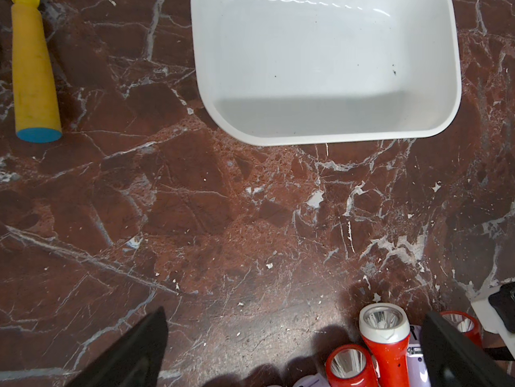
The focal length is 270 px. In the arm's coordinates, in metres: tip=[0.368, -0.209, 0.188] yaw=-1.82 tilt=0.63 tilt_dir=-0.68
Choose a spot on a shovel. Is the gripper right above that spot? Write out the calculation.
Shovel: at (32, 69)
Going straight down, the gripper lands at: (240, 246)
Error right in the image ≈ -0.157 m
Error up in the image ≈ 0.132 m
Image right, in the arm's axes = (cos(yaw), sin(yaw)) = (cos(-1.82), sin(-1.82)) = (-0.247, -0.969)
Image up, in the arm's axes = (-sin(yaw), cos(yaw)) = (0.969, -0.247)
Move = error right · image right + error up · image up = -0.157 · (-0.247, -0.969) + 0.132 · (0.969, -0.247) = (0.167, 0.120) m
New position = tip + move = (0.368, -0.209) + (0.167, 0.120) = (0.535, -0.089) m
Distance to move = √(0.167² + 0.120²) = 0.206 m
Lined up (within 0.02 m)? 0.206 ≥ 0.02, so no
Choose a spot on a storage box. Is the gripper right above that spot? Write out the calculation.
Storage box: at (326, 136)
Going straight down, the gripper lands at: (240, 246)
Error right in the image ≈ 0.061 m
Error up in the image ≈ 0.090 m
Image right, in the arm's axes = (cos(yaw), sin(yaw)) = (cos(-1.82), sin(-1.82)) = (-0.247, -0.969)
Image up, in the arm's axes = (-sin(yaw), cos(yaw)) = (0.969, -0.247)
Move = error right · image right + error up · image up = 0.061 · (-0.247, -0.969) + 0.090 · (0.969, -0.247) = (0.072, -0.081) m
New position = tip + move = (0.368, -0.209) + (0.072, -0.081) = (0.440, -0.290) m
Distance to move = √(0.072² + (-0.081)²) = 0.108 m
Lined up (within 0.02 m)? 0.108 ≥ 0.02, so no
